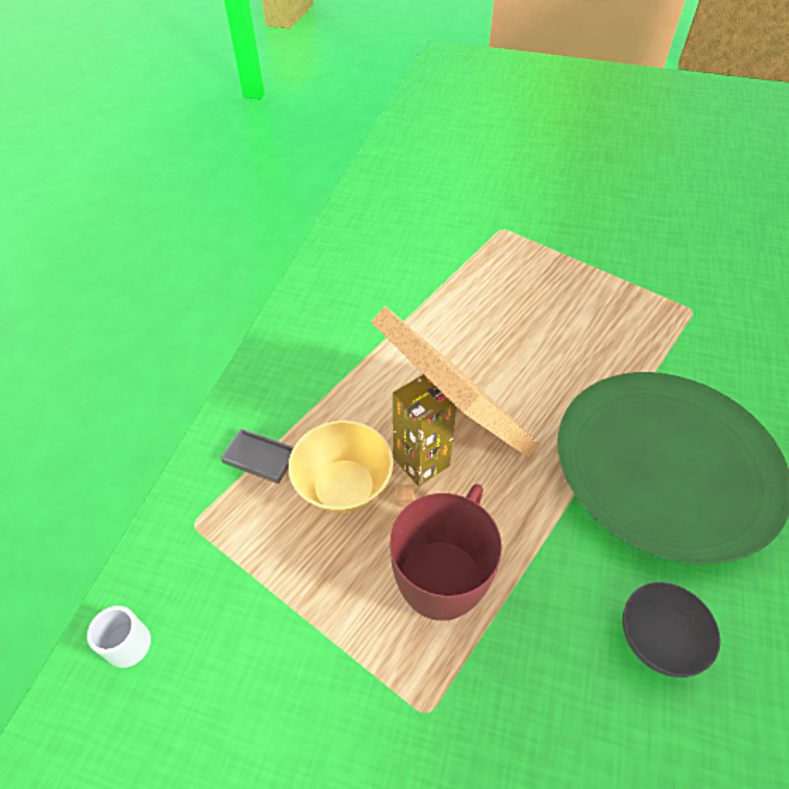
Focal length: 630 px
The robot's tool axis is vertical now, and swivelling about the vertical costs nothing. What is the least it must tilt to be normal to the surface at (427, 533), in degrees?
79 degrees

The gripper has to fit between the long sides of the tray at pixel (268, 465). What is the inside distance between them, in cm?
3.9 cm

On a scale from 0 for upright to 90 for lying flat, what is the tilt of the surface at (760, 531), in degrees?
60 degrees

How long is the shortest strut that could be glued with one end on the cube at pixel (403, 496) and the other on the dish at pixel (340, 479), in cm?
1.5 cm

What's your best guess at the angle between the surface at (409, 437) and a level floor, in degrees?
90 degrees

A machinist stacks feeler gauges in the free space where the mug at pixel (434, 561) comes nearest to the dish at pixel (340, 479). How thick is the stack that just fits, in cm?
4.5 cm

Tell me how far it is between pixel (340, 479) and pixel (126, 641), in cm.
25.4 cm

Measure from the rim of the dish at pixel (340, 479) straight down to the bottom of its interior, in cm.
4.5 cm

